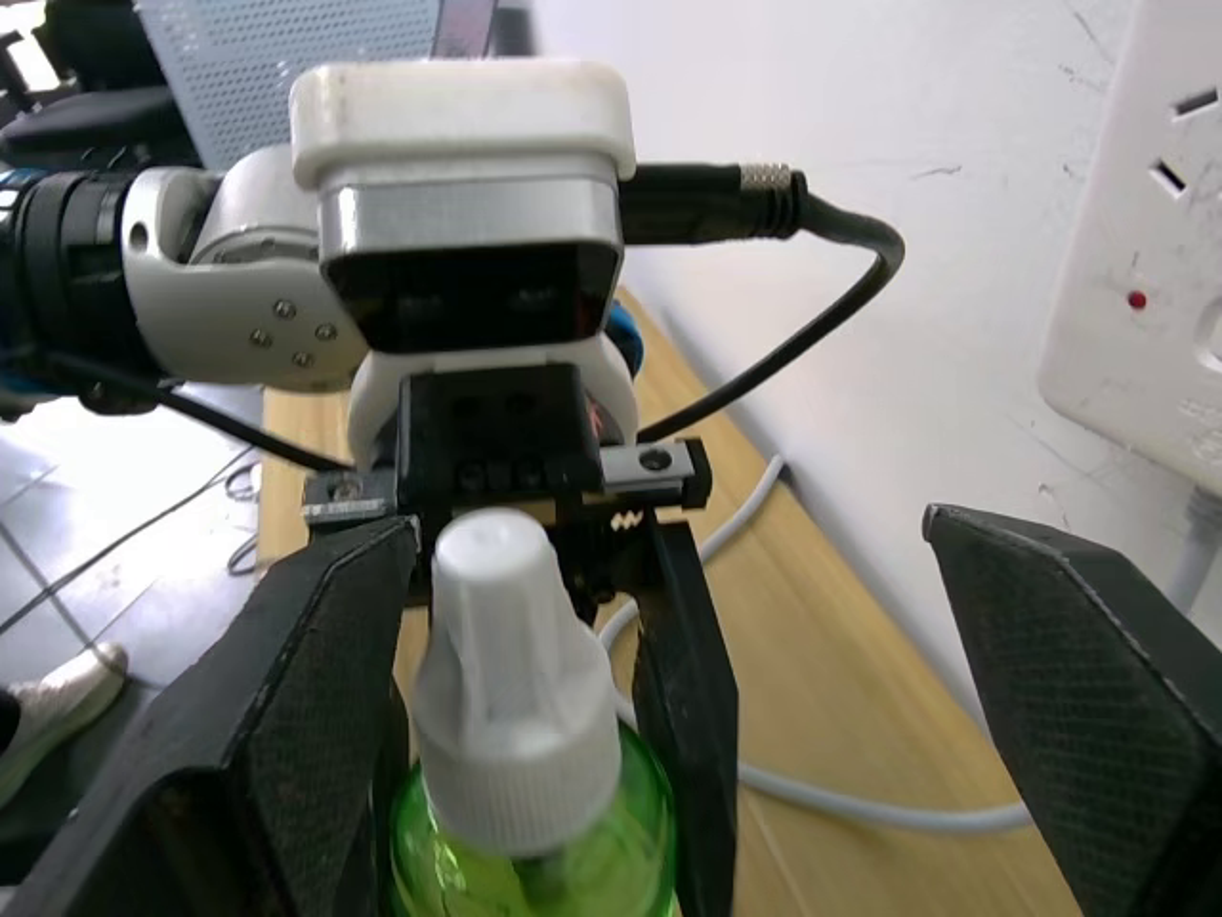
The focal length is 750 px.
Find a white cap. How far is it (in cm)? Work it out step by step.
Pixel: (516, 688)
Edges: (486, 510), (535, 854)
Size in the image = sqrt((535 - 486)^2 + (854 - 510)^2) = 347 px
Real size: about 4.6 cm
Depth = focal length * real size / size in the image = 750 * 4.6 / 347 = 9.9 cm
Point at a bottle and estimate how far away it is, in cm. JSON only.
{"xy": [531, 807], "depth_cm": 9.7}
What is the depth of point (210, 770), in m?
0.057
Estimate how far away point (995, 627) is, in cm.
8.7
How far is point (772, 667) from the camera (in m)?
0.339
